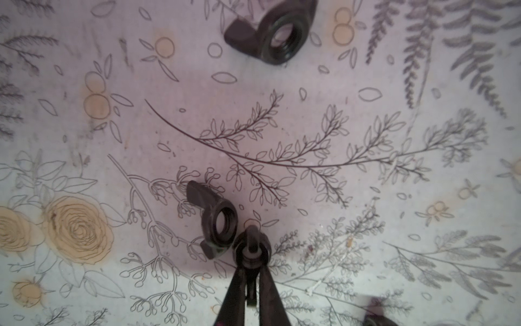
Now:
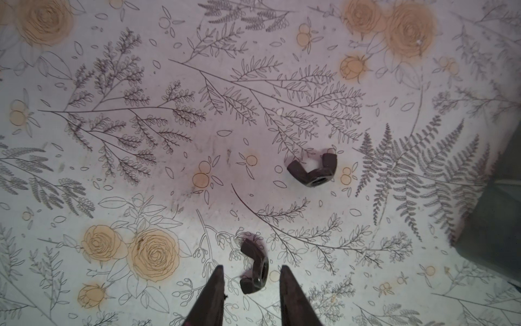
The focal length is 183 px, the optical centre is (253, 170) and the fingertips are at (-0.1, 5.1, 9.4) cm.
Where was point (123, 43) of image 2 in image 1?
out of view
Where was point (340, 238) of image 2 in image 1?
[347, 146]
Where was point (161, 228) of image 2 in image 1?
[72, 194]
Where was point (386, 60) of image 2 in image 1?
out of view
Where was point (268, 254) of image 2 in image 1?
[234, 198]
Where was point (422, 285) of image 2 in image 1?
[507, 192]
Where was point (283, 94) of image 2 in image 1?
out of view
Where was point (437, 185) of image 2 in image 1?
out of view
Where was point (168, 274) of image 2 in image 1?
[105, 251]
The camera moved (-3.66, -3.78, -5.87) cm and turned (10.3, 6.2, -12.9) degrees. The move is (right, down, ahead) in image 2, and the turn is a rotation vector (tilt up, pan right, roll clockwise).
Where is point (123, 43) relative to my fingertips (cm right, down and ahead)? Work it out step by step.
Same point in image 1: out of view, so can't triangulate
Depth by eye ≈ 13.7 cm
Right of the camera ≈ -9.7 cm
Down from the camera ≈ -8.9 cm
From the fingertips = (right, down, depth) - fingertips = (-9.7, -8.9, 13.7) - (-0.1, 5.1, 9.4) = (-9.6, -14.0, 4.3) cm
Between the fingers? no
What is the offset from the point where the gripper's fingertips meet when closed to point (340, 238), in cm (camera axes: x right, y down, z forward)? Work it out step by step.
Same point in image 1: (347, 146)
Lens distortion: small, but non-square pixels can throw off triangulation
Depth by eye ≈ 15.2 cm
Right of the camera ≈ 7.2 cm
Down from the camera ≈ 5.3 cm
From the fingertips = (right, down, depth) - fingertips = (7.2, 5.3, 15.2) - (-0.1, 5.1, 9.4) = (7.3, 0.2, 5.8) cm
Between the fingers? no
